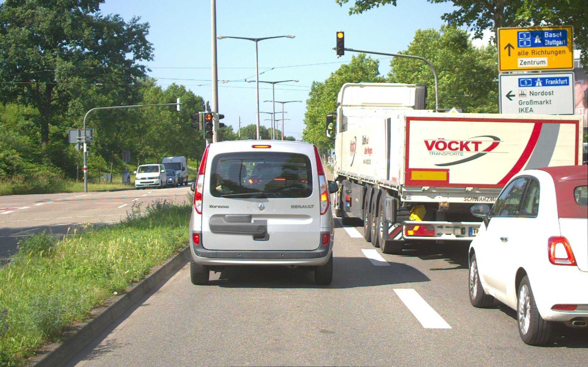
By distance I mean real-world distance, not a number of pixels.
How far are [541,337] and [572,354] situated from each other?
0.27 meters

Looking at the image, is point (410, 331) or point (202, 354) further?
point (410, 331)

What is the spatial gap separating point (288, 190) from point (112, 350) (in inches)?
170

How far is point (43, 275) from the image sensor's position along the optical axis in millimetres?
11834

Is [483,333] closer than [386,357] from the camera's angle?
No

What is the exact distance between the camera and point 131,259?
13434 millimetres

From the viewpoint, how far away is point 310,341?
29.4ft

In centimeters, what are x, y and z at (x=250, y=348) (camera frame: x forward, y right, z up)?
(855, -34, -137)

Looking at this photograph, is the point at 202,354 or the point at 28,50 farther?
the point at 28,50

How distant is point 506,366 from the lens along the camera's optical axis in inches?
310

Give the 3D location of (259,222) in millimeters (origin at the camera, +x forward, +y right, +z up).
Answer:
(12354, -386, -503)

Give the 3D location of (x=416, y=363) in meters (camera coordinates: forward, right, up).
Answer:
(8.07, 0.96, -1.40)

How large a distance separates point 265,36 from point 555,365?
64.9 metres

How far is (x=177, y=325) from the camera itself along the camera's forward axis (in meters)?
9.70

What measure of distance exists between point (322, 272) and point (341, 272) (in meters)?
1.83

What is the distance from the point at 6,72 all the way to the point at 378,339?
236 feet

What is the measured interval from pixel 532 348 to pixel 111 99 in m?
73.2

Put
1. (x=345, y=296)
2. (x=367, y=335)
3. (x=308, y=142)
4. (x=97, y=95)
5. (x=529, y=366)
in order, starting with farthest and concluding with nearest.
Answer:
(x=97, y=95), (x=308, y=142), (x=345, y=296), (x=367, y=335), (x=529, y=366)

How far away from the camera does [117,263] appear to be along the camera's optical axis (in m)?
11.8

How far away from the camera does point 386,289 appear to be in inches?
493

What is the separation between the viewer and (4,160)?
202ft

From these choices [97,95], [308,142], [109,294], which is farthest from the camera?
[97,95]

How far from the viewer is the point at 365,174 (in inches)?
864
